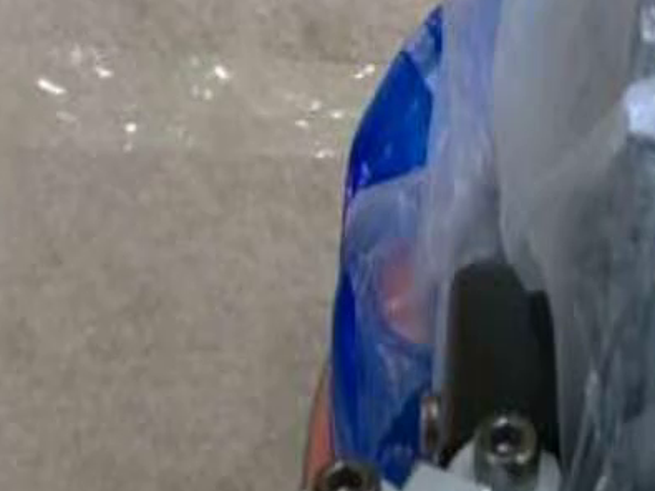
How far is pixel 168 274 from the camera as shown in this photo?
410 mm

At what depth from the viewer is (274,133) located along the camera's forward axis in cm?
43.5

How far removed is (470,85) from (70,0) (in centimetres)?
33.1

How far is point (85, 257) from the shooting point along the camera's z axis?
407mm

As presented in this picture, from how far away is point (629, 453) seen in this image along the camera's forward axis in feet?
0.27

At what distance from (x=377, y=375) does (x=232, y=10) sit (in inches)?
12.17

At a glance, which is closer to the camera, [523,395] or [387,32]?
[523,395]

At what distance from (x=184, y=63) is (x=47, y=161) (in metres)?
0.07

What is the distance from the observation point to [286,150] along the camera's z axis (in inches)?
17.09

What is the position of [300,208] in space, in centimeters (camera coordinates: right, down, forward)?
(-1.1, -1.4, 42.7)

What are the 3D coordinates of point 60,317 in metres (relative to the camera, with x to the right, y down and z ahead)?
(-0.116, 0.024, 0.399)

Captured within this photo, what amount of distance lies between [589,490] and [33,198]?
0.36m

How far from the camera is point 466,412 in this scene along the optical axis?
0.11 m

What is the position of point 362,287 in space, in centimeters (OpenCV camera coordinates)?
(0.8, 0.7, 17.9)

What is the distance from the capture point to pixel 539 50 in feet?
0.36

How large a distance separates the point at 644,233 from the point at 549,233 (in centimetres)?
1.6

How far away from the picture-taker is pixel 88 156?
0.42 metres

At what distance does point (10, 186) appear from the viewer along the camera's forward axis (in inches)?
16.17
